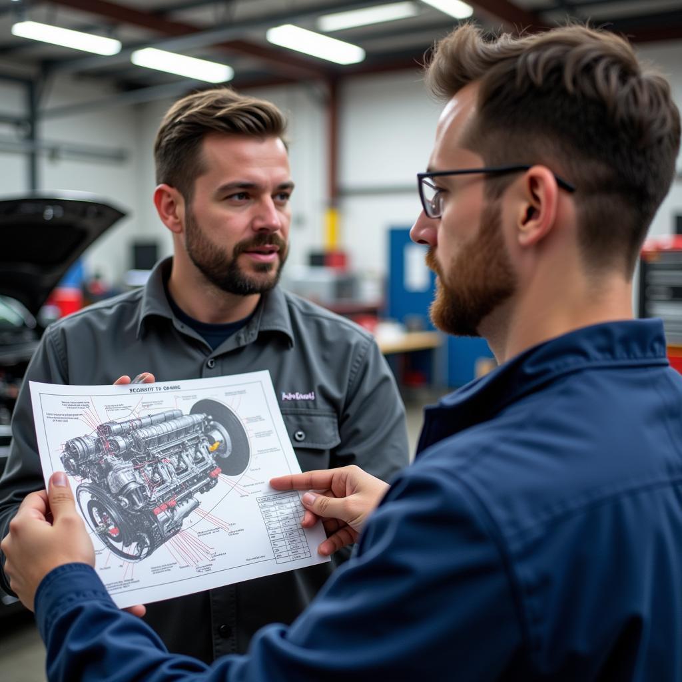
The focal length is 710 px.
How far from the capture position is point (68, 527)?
1006mm

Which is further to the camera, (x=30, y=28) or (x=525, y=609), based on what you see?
(x=30, y=28)

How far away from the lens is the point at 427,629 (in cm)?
68

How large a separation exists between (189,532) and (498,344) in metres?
0.59

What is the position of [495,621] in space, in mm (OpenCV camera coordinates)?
(145, 262, 668)

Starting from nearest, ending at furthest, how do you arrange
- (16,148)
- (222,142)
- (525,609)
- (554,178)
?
(525,609)
(554,178)
(222,142)
(16,148)

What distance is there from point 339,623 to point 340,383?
95cm

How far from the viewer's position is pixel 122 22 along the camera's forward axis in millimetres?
8102

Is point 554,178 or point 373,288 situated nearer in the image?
point 554,178

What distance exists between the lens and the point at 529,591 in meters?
0.67

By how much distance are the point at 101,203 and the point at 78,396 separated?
5.29 feet

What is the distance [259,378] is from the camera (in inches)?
55.5

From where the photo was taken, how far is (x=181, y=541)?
115 cm

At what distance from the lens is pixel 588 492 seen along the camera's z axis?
703 mm

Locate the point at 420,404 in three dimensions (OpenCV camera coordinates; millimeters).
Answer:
(926, 740, 8305)

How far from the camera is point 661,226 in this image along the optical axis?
8.29 metres

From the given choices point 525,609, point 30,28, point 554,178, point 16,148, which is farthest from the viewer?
point 16,148

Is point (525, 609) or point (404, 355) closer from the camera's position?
point (525, 609)

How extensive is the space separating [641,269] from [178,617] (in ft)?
7.54

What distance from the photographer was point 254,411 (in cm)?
137

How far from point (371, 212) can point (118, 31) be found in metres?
4.16

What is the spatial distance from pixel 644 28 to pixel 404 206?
3.62 m

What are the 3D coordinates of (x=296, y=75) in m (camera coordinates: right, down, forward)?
(-0.64, -3.75, 10.10)
